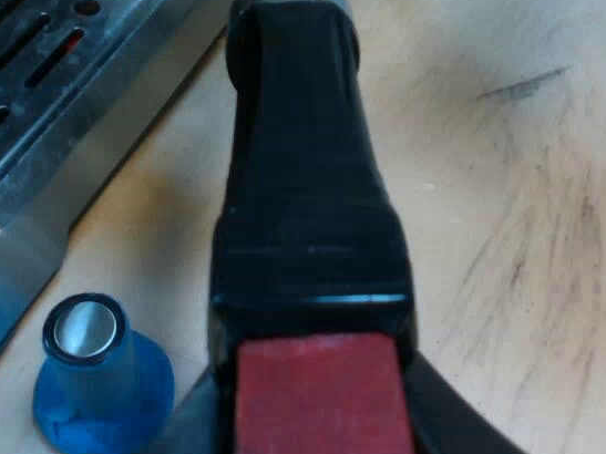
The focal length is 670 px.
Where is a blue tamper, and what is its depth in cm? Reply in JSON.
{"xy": [102, 400], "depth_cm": 22.2}
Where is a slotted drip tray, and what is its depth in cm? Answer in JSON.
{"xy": [58, 55], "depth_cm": 27.3}
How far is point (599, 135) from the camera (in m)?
0.364
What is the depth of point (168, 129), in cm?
33.1
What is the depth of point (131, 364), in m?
0.221
